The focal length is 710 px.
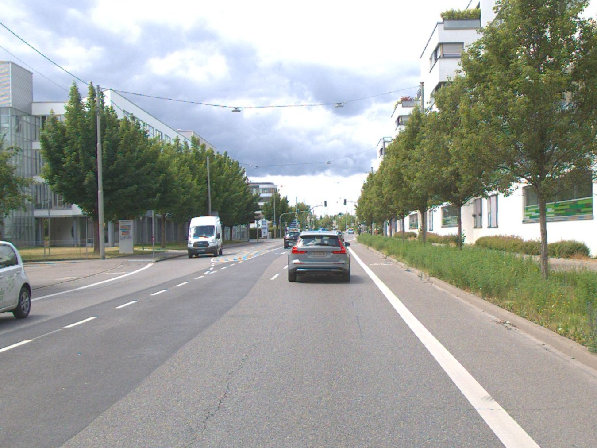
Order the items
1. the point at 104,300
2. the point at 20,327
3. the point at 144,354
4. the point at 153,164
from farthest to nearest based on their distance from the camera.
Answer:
the point at 153,164 > the point at 104,300 > the point at 20,327 > the point at 144,354

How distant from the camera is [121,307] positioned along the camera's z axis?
50.4ft

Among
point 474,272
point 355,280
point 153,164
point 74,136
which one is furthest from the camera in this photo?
point 153,164

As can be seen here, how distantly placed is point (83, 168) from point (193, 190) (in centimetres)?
2247

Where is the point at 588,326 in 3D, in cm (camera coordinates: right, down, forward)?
(414, 139, 994)

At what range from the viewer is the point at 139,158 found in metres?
50.9

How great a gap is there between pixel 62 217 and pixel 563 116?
73.3m

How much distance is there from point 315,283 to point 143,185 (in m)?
31.5

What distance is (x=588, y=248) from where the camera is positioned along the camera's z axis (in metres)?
31.1

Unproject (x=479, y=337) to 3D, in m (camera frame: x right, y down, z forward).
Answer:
(2.63, 1.57, 10.25)

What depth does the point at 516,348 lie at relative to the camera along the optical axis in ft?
30.1

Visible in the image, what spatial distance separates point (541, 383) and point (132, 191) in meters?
42.5

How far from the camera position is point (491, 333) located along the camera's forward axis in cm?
1066

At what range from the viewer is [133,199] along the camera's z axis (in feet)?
162

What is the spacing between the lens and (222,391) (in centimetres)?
684

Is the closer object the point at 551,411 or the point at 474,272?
the point at 551,411

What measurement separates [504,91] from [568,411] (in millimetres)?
10783

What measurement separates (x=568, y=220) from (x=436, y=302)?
2261 cm

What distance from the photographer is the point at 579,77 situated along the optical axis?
16.0 meters

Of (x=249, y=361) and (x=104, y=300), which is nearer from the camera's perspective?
(x=249, y=361)

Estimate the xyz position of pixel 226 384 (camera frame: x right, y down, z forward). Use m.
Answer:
(-0.71, 1.52, 7.14)

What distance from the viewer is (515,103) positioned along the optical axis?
50.6 ft

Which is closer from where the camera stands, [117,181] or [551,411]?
[551,411]
